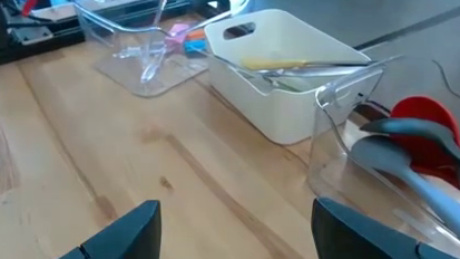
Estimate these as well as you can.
With the gripper as reference, the black utensil sits to the right.
The axial distance from the jaws to the black utensil is 9.4 inches.
